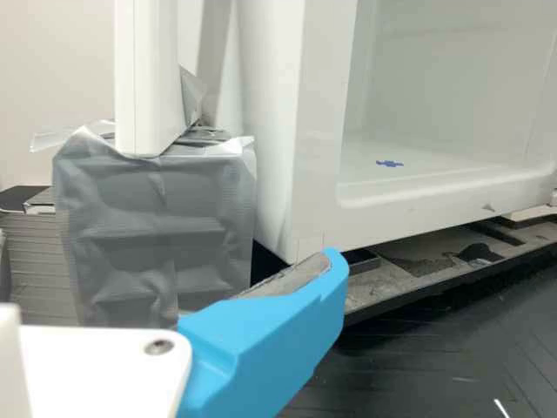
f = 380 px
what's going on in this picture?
a blue gripper finger is in front of an open, empty-looking white box-like unit, with something covered in silver-grey tape to its left.
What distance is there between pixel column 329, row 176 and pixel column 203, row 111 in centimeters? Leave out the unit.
13
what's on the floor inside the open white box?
a small blue mark or scrap
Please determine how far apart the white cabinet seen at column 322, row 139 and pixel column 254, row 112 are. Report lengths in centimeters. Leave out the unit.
5
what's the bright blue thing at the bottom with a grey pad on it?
a gripper finger
